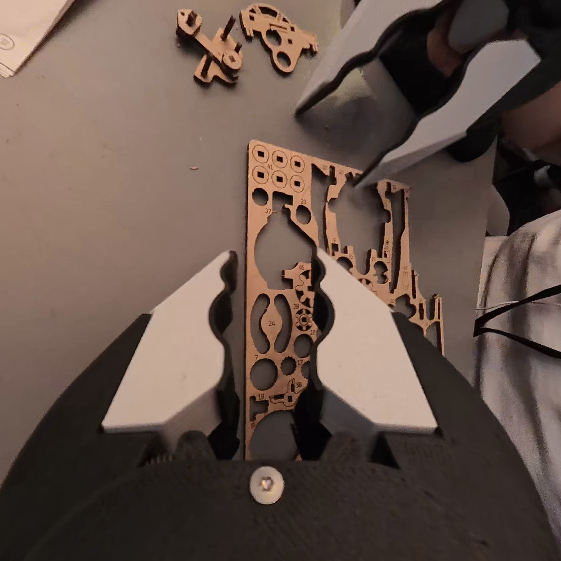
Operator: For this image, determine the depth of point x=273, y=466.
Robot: ~53 mm
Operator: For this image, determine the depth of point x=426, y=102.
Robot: ~246 mm
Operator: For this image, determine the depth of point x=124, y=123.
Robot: ~137 mm
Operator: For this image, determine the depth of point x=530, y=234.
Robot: ~322 mm
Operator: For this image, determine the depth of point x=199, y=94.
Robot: ~157 mm
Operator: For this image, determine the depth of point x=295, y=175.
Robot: ~178 mm
